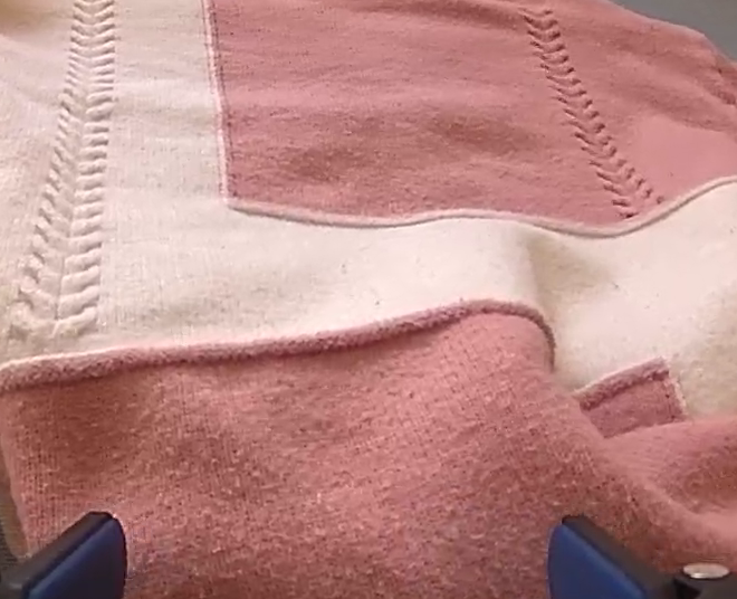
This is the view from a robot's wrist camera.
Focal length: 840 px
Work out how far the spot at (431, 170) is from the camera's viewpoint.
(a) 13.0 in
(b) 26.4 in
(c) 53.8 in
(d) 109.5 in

a

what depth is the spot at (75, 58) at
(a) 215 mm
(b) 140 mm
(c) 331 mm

c

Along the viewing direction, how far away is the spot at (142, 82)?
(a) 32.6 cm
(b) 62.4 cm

a

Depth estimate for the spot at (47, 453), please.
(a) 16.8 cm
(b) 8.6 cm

a

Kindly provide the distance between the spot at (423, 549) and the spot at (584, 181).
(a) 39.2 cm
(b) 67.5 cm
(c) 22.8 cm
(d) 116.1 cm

c

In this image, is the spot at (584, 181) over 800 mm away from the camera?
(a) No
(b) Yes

a

